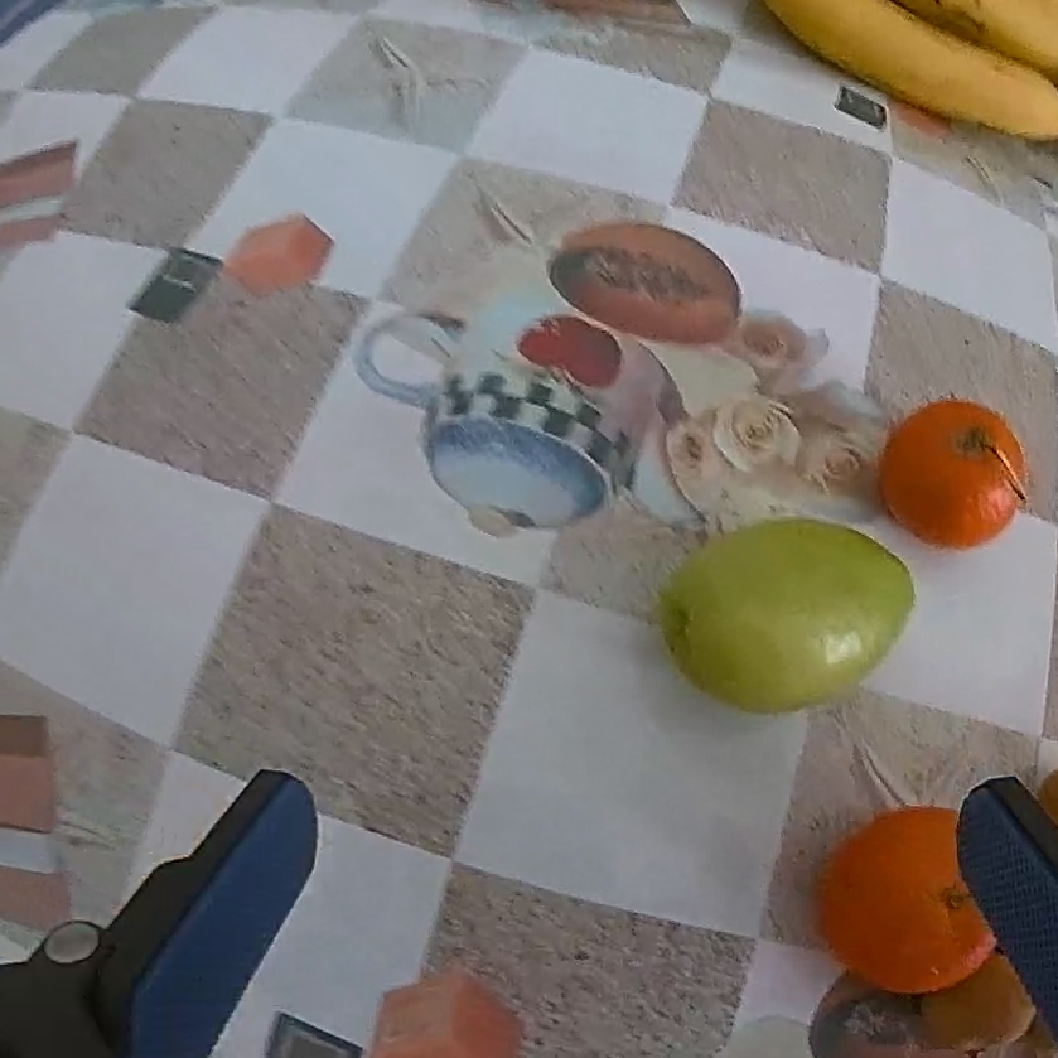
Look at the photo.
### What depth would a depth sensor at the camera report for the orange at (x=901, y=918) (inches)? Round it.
Approximately 5 in.

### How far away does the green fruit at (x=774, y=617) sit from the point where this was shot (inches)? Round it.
Approximately 6 in.

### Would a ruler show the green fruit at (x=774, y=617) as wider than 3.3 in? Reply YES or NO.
NO.

